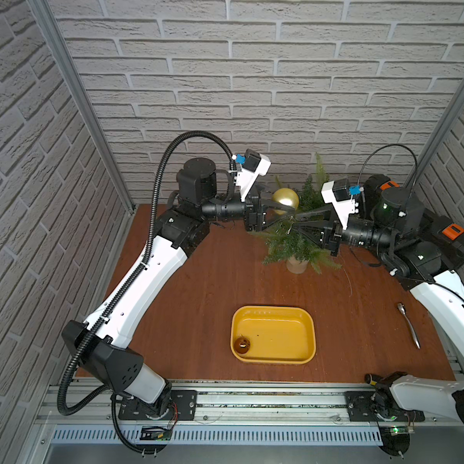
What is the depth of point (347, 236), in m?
0.54
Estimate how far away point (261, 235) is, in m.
0.88
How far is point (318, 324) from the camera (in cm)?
90.6
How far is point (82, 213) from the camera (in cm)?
92.3
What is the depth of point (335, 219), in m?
0.55
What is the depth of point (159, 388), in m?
0.64
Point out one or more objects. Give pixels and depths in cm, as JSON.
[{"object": "shiny brown ball ornament", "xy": [242, 345], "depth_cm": 82.2}, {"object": "metal spoon", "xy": [417, 344], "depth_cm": 85.3}, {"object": "yellow plastic tray", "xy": [276, 335], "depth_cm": 87.8}]
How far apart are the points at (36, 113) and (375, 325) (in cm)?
114.1
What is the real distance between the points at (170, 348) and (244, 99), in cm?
81.9
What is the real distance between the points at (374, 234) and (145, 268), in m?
0.42
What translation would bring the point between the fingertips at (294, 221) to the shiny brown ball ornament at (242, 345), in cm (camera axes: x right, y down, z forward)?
-11.7, 35.1, 22.2
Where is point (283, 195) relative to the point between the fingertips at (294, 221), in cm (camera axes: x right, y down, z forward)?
-2.6, -5.2, -2.3
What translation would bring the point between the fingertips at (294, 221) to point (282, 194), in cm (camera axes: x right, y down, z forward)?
-2.7, -5.5, -2.4
